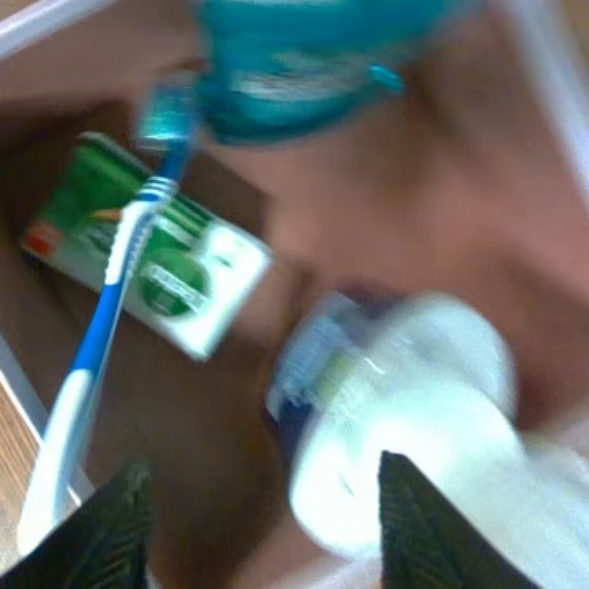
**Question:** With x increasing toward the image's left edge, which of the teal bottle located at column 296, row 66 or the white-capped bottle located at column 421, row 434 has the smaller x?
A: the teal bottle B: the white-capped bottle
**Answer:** B

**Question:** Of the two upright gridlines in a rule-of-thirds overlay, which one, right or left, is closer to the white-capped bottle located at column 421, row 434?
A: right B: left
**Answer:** A

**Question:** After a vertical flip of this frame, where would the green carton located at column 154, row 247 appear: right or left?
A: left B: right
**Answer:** A

